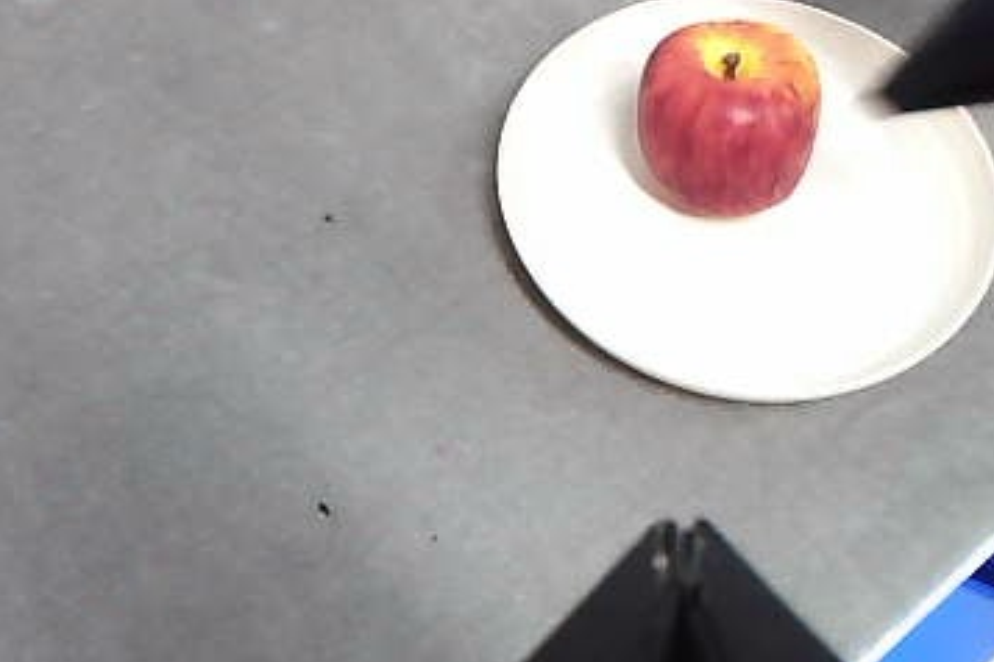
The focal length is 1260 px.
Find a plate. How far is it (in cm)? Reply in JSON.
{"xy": [811, 299], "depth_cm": 48.9}
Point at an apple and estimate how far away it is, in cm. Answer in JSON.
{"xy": [730, 90], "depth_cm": 47.0}
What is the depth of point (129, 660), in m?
0.393
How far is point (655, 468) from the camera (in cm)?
45.0
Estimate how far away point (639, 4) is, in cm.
55.2
